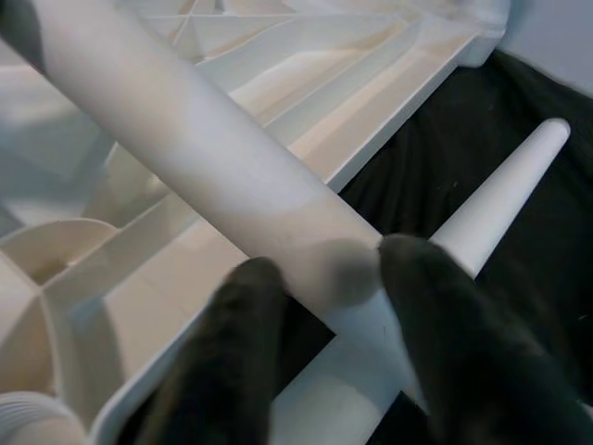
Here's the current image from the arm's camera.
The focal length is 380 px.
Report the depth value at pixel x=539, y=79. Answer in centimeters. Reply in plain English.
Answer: The range from the camera to pixel x=539, y=79 is 47.5 centimeters.
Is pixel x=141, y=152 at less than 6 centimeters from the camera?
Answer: No.
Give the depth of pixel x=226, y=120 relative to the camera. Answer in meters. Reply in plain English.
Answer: From the viewpoint of this photo, pixel x=226, y=120 is 0.107 meters away.
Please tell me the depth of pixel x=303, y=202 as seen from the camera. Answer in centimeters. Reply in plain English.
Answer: Pixel x=303, y=202 has a depth from the camera of 10.7 centimeters.
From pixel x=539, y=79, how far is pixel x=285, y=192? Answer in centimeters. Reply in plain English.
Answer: The direct distance between pixel x=539, y=79 and pixel x=285, y=192 works out to 50.8 centimeters.
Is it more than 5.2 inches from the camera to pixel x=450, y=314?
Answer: No.
